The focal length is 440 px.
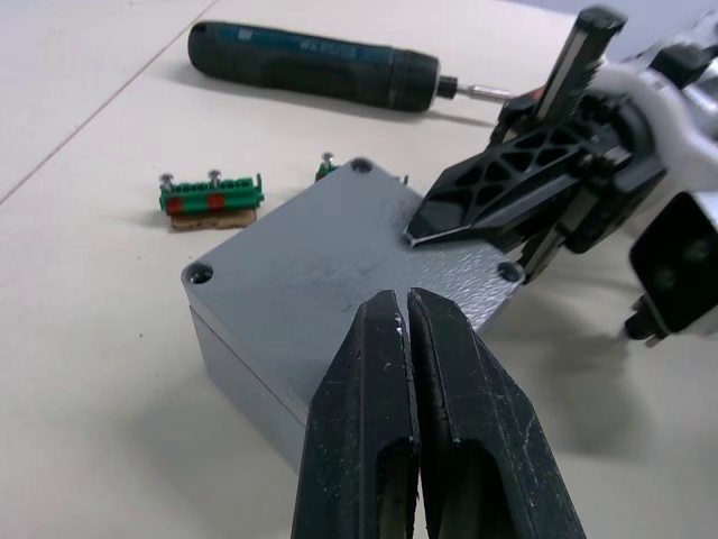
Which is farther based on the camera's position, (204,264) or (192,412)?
(192,412)

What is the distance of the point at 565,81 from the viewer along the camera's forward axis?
0.151m

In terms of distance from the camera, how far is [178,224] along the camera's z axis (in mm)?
219

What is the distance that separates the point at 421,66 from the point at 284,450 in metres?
0.263

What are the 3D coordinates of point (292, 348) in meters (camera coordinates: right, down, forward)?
(-0.017, 0.021, 0.118)

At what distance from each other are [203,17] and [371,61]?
182 mm

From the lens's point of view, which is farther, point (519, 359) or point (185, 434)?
point (519, 359)

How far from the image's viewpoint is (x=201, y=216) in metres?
0.224

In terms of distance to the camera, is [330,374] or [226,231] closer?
[330,374]

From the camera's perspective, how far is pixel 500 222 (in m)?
0.142

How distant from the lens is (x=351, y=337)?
0.079m

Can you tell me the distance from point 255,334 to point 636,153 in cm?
14.6

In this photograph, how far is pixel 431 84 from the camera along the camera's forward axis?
0.308 m

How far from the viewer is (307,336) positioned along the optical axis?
0.394 ft

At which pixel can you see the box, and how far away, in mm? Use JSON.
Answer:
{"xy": [242, 359], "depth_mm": 126}

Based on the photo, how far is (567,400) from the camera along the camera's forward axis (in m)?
0.189

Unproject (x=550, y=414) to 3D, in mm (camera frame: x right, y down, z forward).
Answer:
(80, 61, 183)
